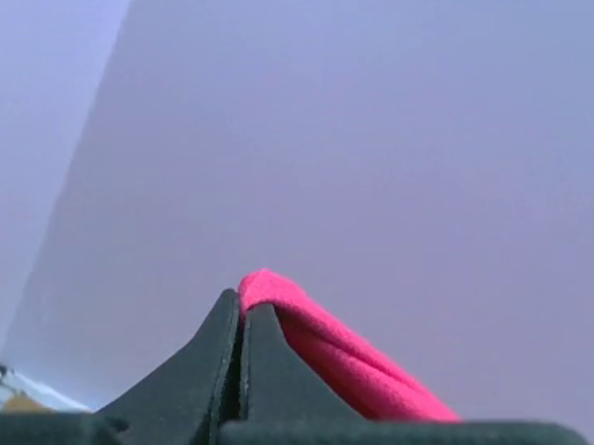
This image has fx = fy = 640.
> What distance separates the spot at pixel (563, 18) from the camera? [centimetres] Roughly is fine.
Around 63 cm.
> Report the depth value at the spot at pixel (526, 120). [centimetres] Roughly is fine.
It's 67 cm away.
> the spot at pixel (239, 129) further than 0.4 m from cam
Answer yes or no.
yes
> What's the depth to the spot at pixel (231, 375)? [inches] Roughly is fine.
4 in or so.
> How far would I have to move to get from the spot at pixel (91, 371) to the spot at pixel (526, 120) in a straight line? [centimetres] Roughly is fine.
Around 64 cm, point to point.
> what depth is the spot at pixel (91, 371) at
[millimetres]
About 871 mm.
